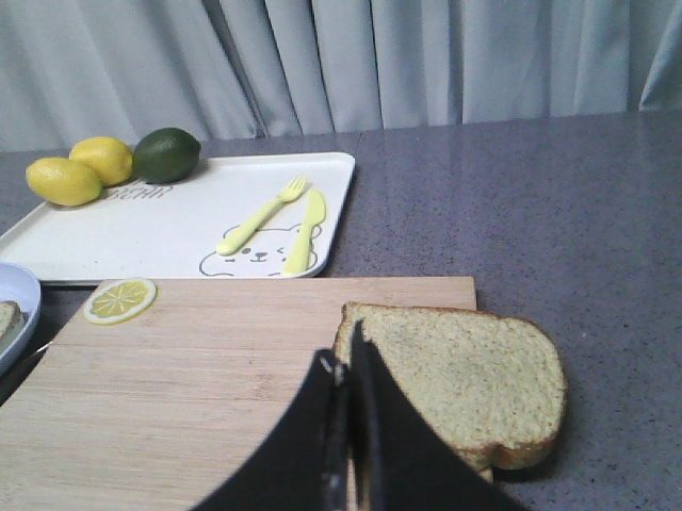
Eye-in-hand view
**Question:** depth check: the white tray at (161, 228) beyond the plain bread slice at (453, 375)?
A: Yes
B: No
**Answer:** A

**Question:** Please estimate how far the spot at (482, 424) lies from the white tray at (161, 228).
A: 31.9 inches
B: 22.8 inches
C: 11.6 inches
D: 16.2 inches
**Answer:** D

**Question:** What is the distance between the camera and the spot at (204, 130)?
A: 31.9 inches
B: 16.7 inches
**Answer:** A

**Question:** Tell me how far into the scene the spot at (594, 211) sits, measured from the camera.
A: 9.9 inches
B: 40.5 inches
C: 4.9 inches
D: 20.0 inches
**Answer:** D

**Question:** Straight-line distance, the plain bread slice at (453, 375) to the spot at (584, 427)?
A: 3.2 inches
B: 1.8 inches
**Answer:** A

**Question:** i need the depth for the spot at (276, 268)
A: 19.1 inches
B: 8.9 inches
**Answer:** A

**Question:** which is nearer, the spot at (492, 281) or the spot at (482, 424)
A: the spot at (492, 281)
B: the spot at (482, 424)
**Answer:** B

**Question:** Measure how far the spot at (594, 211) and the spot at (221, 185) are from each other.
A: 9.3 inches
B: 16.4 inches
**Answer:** B

